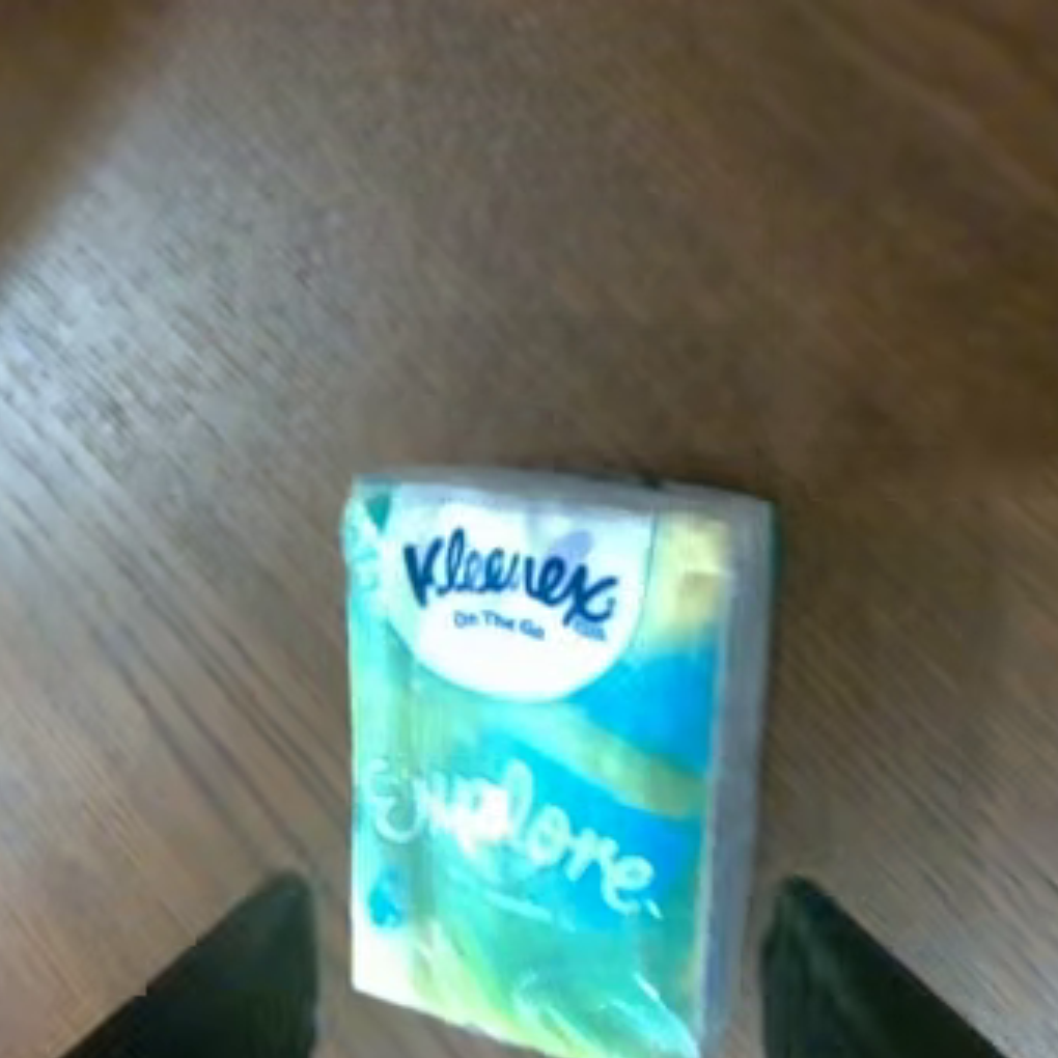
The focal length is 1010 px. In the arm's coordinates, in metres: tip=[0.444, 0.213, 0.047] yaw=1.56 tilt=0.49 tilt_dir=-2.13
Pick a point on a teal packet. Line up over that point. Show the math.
Teal packet: at (561, 595)
Going straight down, the gripper lands at: (615, 832)
Gap right in the image ≈ -0.007 m
Gap up in the image ≈ 0.026 m
Image right, in the arm's axes = (cos(yaw), sin(yaw)) = (cos(1.56), sin(1.56)) = (0.011, 1.000)
Image up, in the arm's axes = (-sin(yaw), cos(yaw)) = (-1.000, 0.011)
Move = gap right × image right + gap up × image up = -0.007 × (0.011, 1.000) + 0.026 × (-1.000, 0.011) = (-0.026, -0.007) m
Target = tip + move = (0.444, 0.213) + (-0.026, -0.007) = (0.418, 0.206) m
Length of the move = √((-0.026)² + (-0.007)²) = 0.027 m
Lined up before the move (within 0.02 m)? 0.027 ≥ 0.02, so no
